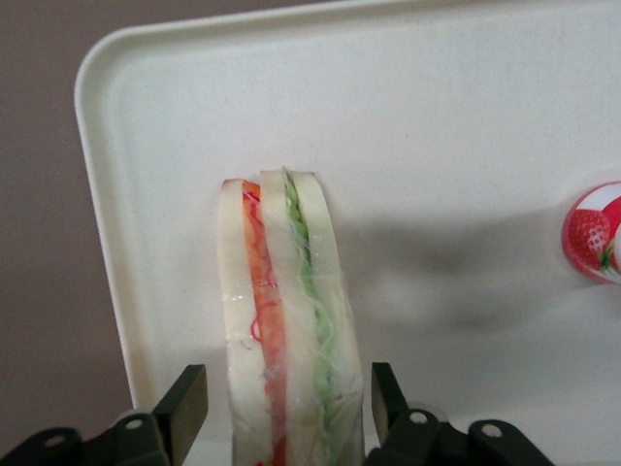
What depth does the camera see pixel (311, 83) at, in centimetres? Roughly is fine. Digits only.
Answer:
18
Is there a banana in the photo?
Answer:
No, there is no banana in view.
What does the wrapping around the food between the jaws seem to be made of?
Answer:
It seems to be made of clear plastic film.
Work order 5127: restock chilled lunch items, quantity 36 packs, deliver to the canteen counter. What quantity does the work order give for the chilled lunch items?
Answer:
36 packs
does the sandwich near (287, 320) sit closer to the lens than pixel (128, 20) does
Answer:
yes
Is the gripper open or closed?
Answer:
The gripper is open, with its two jaws apart on either side of the wrapped food.
